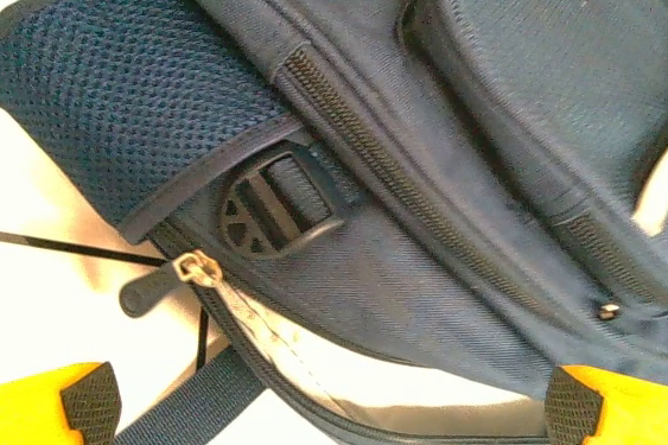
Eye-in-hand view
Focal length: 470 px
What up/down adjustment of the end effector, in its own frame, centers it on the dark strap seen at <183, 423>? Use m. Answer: 0.079 down
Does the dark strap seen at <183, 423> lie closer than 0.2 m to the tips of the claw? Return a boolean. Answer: true
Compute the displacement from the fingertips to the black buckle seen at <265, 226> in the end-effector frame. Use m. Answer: 0.019 to the left; 0.010 up; 0.052 forward
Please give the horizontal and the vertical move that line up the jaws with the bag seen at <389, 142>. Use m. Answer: 0.016 to the right; 0.033 up
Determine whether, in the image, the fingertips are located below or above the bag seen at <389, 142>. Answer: below
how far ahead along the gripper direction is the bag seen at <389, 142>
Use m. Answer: 0.055
